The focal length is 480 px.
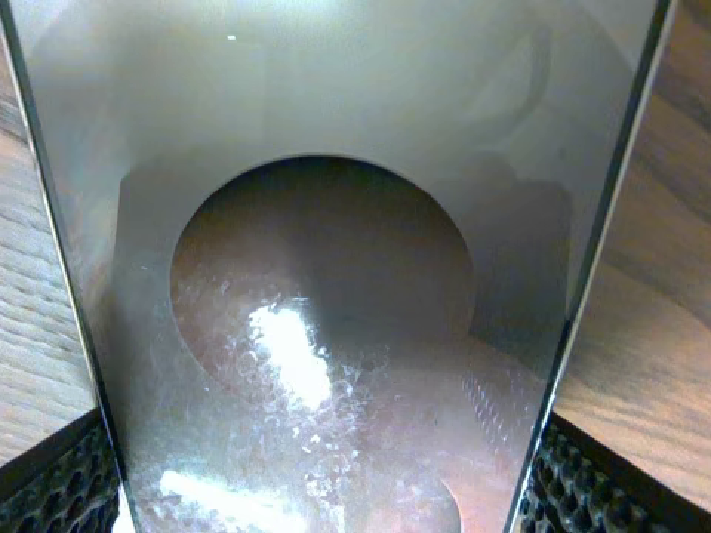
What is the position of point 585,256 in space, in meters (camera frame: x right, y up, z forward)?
(0.040, 0.002, 0.087)

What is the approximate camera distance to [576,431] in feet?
0.277

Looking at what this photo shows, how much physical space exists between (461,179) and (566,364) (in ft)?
0.147

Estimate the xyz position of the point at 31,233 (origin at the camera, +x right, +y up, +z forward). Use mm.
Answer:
(-51, 5, 73)

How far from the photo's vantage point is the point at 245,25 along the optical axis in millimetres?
64

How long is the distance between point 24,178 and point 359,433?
0.072 m

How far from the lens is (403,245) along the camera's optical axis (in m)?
0.080

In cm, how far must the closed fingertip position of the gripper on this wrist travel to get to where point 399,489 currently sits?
2.0

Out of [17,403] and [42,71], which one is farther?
[17,403]

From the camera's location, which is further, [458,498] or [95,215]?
[458,498]

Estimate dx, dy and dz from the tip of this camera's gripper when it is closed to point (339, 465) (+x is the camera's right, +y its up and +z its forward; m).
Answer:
(0.004, -0.006, 0.001)

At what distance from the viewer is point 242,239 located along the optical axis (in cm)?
7.7

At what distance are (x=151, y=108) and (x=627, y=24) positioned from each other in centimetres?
6.9

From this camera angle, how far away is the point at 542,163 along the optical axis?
0.079 m

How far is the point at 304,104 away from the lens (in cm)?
7.1

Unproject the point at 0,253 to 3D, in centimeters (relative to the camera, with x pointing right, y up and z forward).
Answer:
(-5.7, 0.2, 7.3)

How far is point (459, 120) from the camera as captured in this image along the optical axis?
7.4 cm

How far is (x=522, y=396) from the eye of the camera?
95 mm

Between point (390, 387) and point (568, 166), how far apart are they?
0.048 meters

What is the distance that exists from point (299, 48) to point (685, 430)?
0.113m

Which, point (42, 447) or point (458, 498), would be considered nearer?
point (42, 447)

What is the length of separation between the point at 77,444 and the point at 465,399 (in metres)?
0.070

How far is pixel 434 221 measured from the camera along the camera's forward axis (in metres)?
0.080

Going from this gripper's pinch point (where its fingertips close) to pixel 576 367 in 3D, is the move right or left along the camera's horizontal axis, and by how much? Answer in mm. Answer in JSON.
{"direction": "right", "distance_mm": 51}
